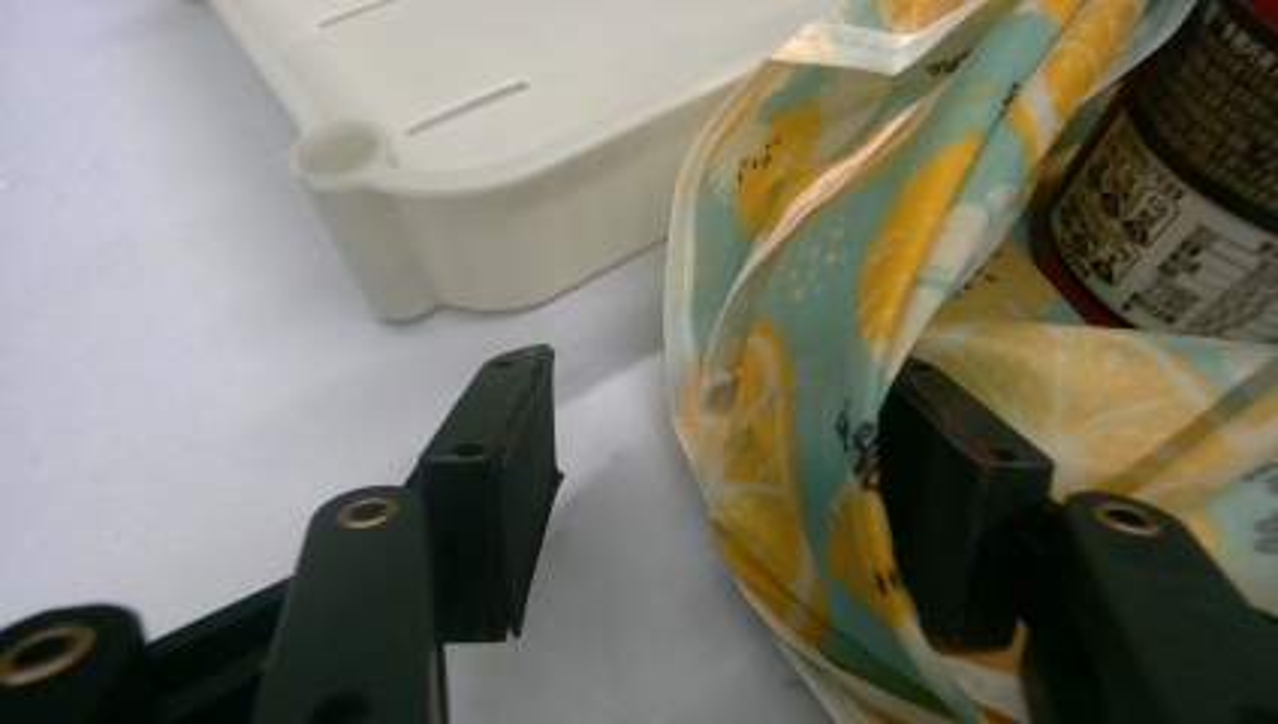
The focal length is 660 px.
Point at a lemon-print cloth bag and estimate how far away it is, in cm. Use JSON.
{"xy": [872, 158], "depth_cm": 8.6}
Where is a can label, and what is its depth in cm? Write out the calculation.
Position in the image: (1177, 263)
Endpoints: (1124, 316), (1213, 206)
Apparent size = √((1213 - 1124)² + (316 - 206)²) = 141 px
True size ≈ 2.4 cm
Distance = focal length × true size / apparent size = 660 × 2.4 / 141 = 11.2 cm
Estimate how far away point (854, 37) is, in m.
0.104
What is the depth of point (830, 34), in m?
0.105
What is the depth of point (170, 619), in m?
0.102
